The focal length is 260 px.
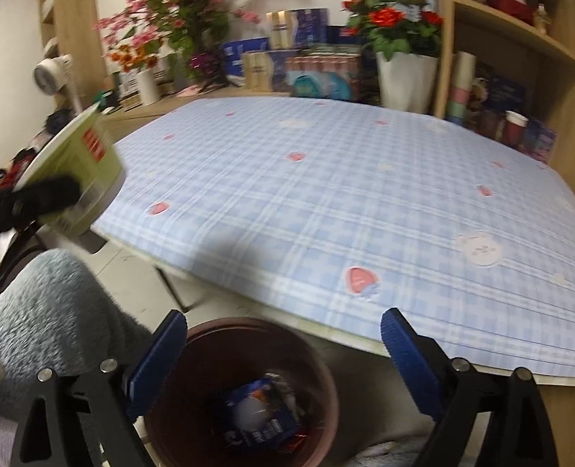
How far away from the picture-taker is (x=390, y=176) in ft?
1.066

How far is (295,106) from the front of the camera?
1.918 feet

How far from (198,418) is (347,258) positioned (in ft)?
1.358

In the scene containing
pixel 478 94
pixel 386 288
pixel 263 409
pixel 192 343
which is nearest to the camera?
pixel 386 288

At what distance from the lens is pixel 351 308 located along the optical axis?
0.196 m

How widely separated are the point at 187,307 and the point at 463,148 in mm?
855

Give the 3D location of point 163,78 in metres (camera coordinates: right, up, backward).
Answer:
(-0.674, 0.858, -1.106)

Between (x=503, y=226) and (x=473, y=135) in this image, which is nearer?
(x=503, y=226)

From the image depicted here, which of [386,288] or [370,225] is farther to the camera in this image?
[370,225]

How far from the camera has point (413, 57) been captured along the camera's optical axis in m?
0.461

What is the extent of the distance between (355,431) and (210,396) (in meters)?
0.360

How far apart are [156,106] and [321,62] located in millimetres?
854

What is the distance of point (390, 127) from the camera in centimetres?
47.1

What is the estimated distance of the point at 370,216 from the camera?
0.266 metres

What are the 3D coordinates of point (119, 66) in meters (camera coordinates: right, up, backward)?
(-1.218, 1.239, -1.277)

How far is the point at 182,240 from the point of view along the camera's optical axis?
0.857 feet

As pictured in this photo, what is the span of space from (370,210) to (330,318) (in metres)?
0.135

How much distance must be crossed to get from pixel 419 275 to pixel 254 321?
0.237 metres

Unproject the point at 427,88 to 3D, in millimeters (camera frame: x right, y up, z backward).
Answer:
(369, 389, -528)

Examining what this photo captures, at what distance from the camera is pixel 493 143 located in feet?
1.508

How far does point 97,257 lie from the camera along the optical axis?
0.938 m

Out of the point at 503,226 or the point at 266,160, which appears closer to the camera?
the point at 503,226

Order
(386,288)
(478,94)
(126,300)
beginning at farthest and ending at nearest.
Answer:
(126,300) → (478,94) → (386,288)
